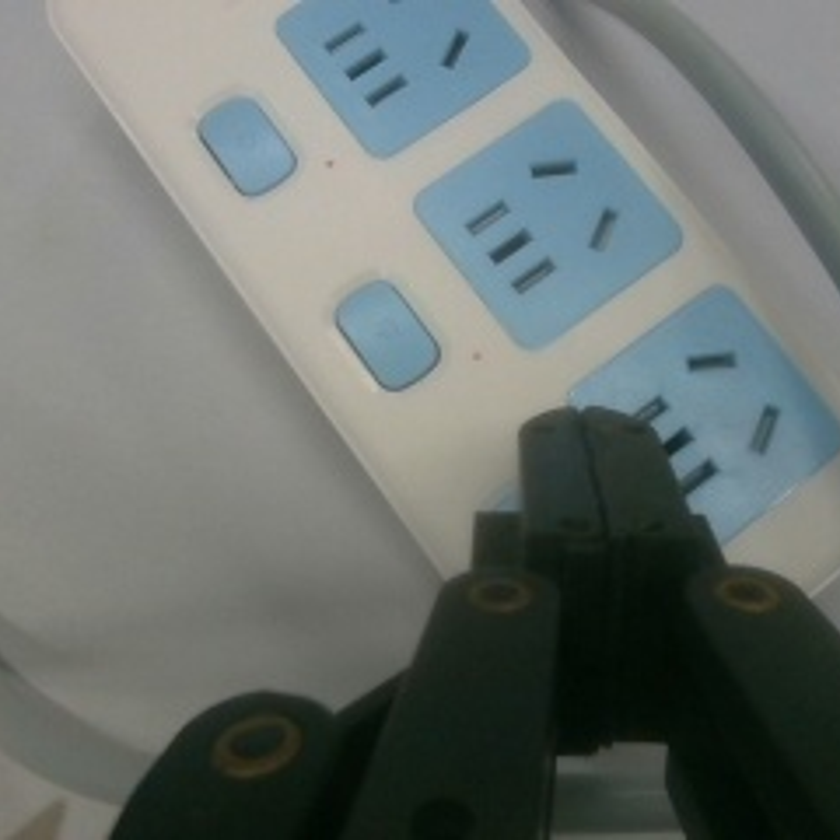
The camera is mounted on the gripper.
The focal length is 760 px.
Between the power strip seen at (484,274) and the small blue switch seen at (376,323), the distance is 2 cm.
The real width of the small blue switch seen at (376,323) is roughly 1 cm.
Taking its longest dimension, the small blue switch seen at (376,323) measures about 2 cm.
